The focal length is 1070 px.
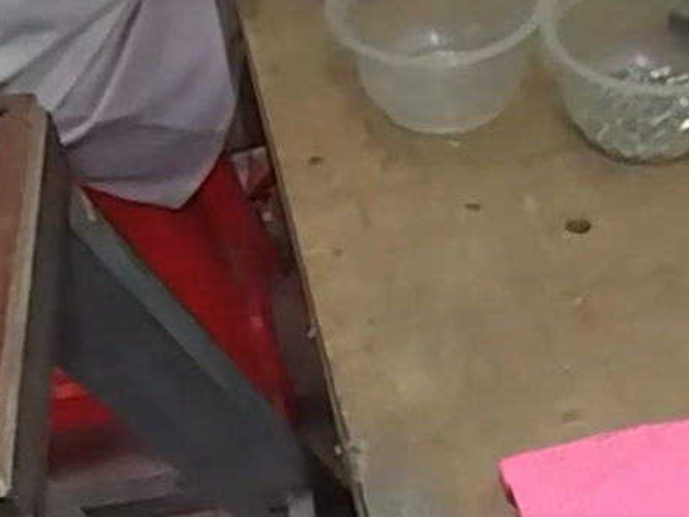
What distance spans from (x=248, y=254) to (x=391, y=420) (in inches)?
45.39

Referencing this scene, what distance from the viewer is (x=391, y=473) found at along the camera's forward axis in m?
0.447

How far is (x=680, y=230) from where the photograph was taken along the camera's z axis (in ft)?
1.702

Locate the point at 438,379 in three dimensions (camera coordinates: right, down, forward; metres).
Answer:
(0.042, 0.054, 0.471)

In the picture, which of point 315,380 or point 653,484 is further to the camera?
point 315,380

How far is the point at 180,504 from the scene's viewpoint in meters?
1.094

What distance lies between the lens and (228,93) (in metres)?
0.965

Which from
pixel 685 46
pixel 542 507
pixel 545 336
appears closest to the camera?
pixel 542 507

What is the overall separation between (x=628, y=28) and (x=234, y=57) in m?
0.434

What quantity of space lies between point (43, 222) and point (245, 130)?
13.30 inches

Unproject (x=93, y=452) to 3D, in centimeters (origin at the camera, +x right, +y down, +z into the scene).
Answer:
(-30.3, 23.7, 132.5)

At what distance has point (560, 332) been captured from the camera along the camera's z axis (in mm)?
486

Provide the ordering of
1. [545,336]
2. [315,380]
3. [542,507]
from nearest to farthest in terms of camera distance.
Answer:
[542,507]
[545,336]
[315,380]

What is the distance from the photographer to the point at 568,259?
52.4 centimetres

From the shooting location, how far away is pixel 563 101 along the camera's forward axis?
0.582 meters

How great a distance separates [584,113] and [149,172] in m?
0.535

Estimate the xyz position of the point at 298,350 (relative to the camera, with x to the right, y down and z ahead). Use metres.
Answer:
(-0.057, 0.118, 1.373)

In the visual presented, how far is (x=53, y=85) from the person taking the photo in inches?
37.06

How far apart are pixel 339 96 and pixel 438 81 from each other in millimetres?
64

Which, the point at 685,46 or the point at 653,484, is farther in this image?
the point at 685,46

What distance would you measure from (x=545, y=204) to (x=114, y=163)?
1.809ft

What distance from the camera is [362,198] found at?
0.571 metres
